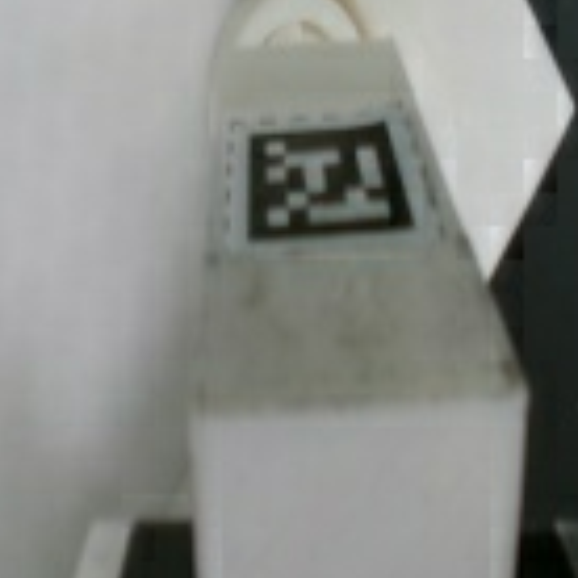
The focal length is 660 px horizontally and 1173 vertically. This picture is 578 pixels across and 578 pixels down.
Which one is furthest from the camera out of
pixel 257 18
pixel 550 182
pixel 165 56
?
pixel 550 182

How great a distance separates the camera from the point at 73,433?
0.16m

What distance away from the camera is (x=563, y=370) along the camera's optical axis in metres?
0.19

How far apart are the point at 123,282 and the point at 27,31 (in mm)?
39

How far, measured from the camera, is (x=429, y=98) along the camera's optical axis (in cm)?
14.2

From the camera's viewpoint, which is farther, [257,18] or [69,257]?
[69,257]

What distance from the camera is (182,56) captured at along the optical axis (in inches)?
6.13

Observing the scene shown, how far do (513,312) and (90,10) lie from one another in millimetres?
121

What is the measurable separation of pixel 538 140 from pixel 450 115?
0.072 feet

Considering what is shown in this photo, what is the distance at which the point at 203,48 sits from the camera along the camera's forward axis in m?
0.16

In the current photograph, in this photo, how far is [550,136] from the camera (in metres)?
0.15

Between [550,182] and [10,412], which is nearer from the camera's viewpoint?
[10,412]

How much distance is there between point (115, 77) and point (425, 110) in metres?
0.07

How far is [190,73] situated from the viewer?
0.16 m

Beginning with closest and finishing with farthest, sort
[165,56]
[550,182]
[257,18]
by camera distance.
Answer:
[257,18] → [165,56] → [550,182]

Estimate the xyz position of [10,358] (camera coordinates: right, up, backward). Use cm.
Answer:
(-6.6, -0.9, -15.8)

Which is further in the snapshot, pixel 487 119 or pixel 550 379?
pixel 550 379

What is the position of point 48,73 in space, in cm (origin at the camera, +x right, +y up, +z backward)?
(-5.5, 2.8, -15.0)

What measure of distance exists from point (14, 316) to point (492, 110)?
0.11m

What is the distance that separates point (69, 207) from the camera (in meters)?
0.16

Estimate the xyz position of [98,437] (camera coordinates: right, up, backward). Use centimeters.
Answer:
(-4.7, -2.1, -16.5)

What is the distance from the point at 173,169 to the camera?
0.523ft

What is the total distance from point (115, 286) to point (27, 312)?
20 mm
